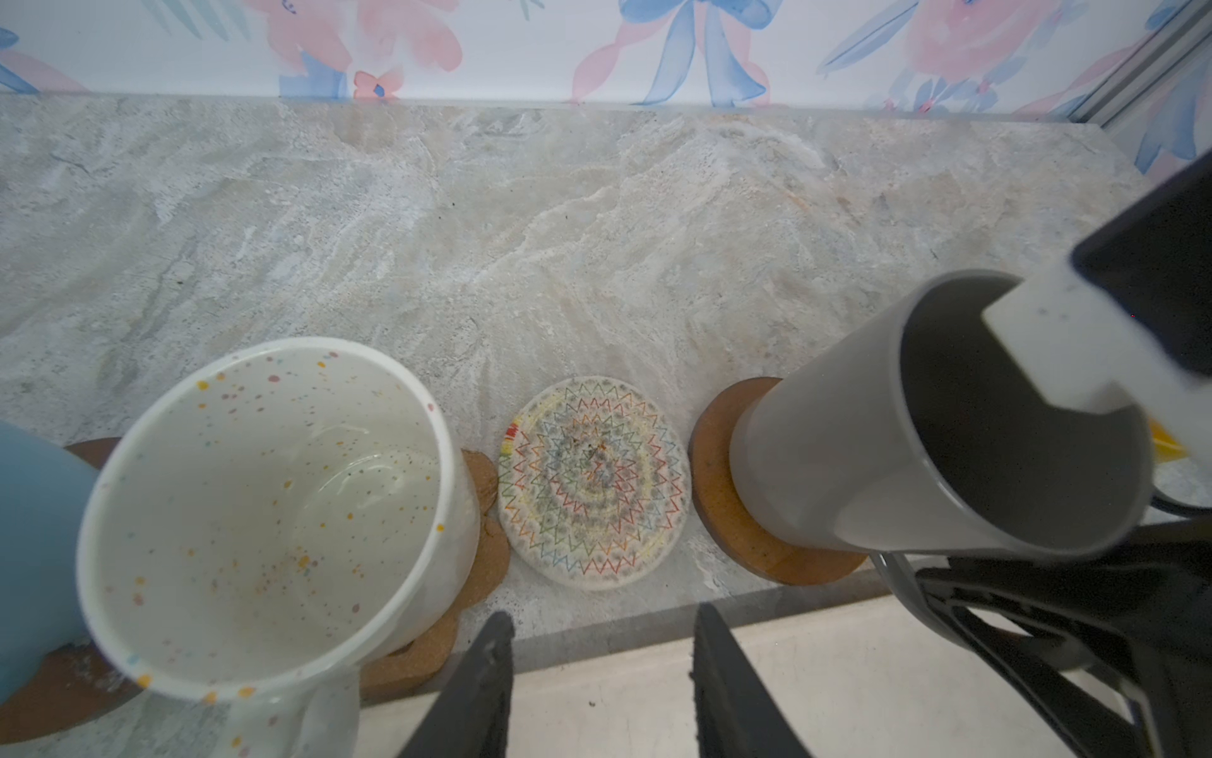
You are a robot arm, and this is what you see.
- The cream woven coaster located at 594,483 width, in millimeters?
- 100 millimetres
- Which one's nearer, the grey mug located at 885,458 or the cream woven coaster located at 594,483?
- The grey mug
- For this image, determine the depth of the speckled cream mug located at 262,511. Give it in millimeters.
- 171 millimetres
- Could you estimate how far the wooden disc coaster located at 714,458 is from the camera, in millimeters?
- 233 millimetres
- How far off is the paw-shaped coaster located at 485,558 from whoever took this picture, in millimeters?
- 202 millimetres
